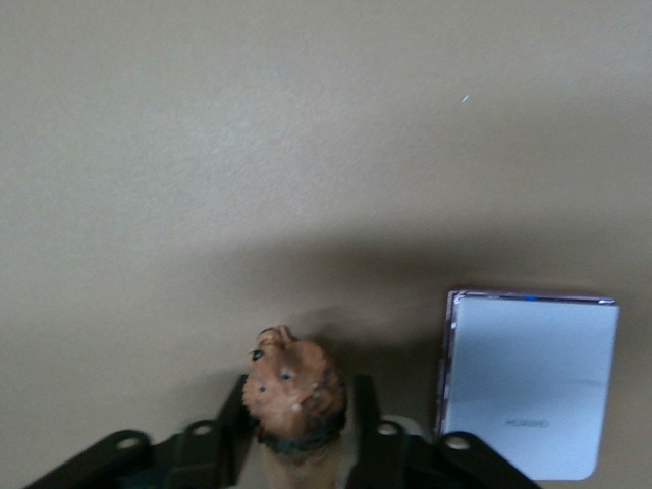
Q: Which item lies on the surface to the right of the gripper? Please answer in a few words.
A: A pale, rectangular Huawei-branded device
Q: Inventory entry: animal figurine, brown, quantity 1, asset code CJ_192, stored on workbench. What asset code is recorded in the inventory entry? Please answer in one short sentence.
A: The recorded asset code is CJ_192.
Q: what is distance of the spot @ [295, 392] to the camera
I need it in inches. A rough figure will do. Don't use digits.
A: Five inches
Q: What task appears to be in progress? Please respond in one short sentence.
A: A gripper appears to be grasping or handling a small brown animal figurine.
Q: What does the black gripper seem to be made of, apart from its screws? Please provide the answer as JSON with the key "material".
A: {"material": "plastic"}
